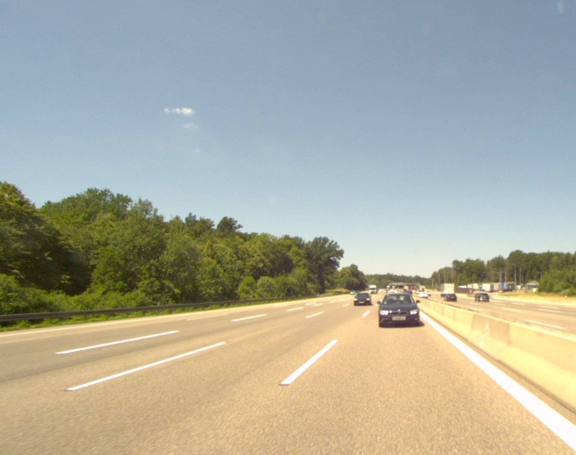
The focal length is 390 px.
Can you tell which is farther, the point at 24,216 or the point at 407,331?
the point at 24,216

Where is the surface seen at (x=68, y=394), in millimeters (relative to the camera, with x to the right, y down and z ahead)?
(-3676, 2981, 7693)

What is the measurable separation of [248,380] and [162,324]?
58.0ft

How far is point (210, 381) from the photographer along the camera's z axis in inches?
309

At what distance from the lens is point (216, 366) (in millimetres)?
9442

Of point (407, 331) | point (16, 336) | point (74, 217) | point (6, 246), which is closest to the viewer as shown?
point (407, 331)

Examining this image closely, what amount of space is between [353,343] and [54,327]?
65.1 feet

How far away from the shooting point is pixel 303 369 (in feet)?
27.8

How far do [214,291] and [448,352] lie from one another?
163 ft

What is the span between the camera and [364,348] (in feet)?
35.1

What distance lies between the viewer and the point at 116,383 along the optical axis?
27.4 feet

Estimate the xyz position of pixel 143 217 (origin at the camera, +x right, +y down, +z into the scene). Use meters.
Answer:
(-15.07, -0.56, 50.41)

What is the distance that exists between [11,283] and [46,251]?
740 inches

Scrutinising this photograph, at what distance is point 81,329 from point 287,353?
54.3ft

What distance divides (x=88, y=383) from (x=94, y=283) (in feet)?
136

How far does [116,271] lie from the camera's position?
4671 centimetres

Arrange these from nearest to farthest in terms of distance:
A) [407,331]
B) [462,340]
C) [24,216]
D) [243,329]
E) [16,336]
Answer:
[462,340]
[407,331]
[243,329]
[16,336]
[24,216]

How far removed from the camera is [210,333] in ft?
58.1

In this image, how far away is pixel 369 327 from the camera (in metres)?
16.5

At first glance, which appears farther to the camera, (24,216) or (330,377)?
(24,216)

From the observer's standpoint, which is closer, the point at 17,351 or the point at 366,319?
the point at 17,351

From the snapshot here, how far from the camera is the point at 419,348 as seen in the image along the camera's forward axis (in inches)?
395

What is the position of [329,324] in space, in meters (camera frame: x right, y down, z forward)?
(2.10, 4.82, 19.14)
